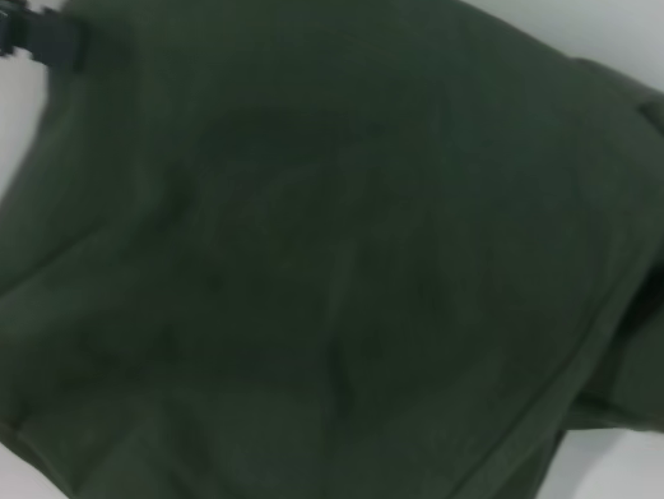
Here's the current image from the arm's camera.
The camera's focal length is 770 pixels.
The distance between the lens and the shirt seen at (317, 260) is thirty-one centimetres.
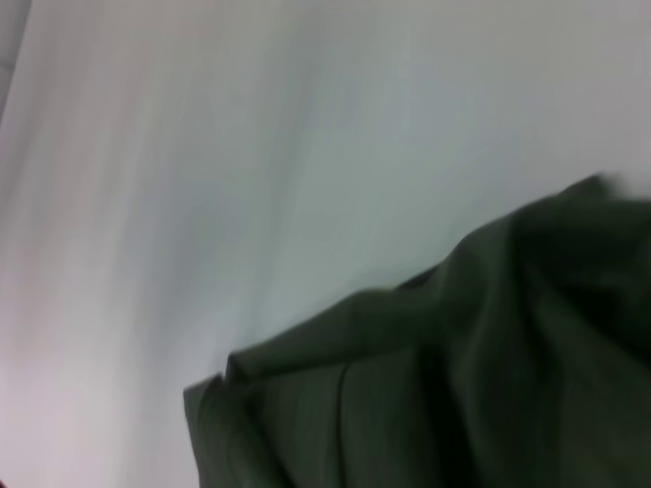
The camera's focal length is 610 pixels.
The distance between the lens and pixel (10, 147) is seventy-three centimetres.
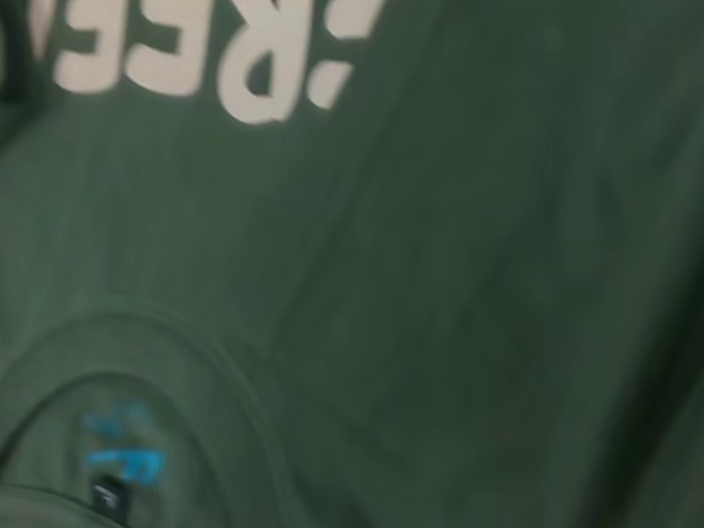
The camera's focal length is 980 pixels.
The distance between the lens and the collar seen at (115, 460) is thirty-two centimetres.
